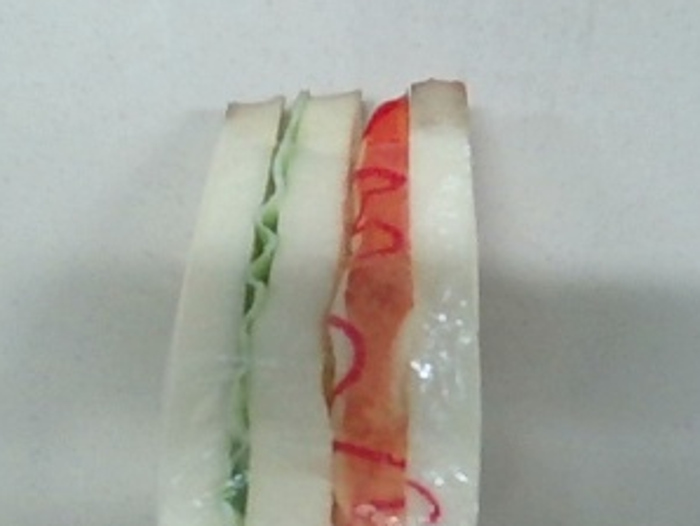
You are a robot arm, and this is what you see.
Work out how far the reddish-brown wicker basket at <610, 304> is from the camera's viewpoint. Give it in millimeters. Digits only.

No reddish-brown wicker basket in this image.

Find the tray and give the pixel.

No tray in this image.

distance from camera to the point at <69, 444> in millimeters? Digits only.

205

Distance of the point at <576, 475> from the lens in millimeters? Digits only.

210

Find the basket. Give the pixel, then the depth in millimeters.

Not visible.

